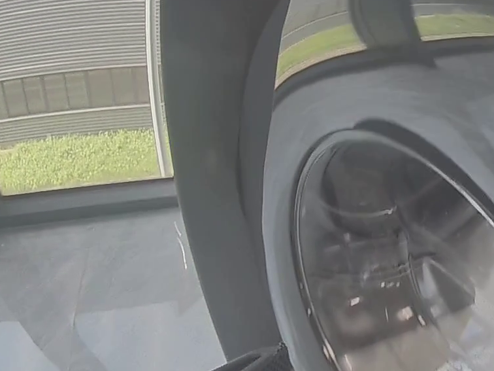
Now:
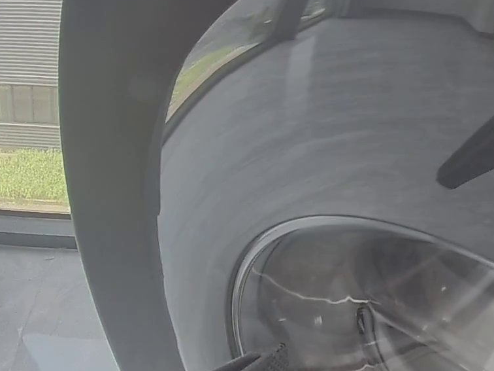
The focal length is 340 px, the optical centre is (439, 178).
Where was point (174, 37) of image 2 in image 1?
[251, 13]
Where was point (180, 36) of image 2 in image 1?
[256, 12]
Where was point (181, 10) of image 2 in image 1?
out of view
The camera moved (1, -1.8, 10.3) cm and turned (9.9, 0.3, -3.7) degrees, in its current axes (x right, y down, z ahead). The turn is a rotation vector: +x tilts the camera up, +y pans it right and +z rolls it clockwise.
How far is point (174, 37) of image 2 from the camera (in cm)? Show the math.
In image 1: (251, 13)
Lens distortion: too large to triangulate
Depth by eye: about 16.8 cm
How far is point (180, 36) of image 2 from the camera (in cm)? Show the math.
In image 1: (256, 12)
Lens distortion: too large to triangulate
Depth by eye: about 17.0 cm
